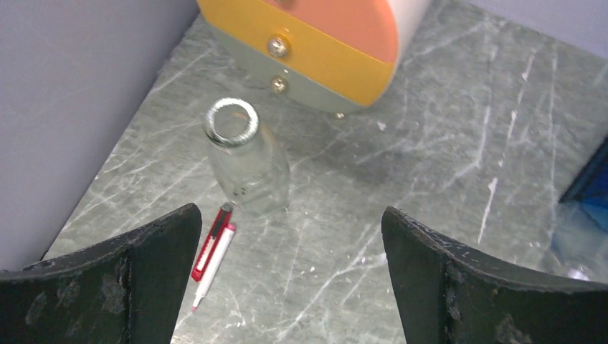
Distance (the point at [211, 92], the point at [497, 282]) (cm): 44.2
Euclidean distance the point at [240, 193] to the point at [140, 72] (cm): 32.2
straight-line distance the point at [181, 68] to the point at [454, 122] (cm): 41.1
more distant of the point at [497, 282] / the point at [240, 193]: point at [240, 193]
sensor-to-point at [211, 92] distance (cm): 44.6
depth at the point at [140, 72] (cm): 43.8
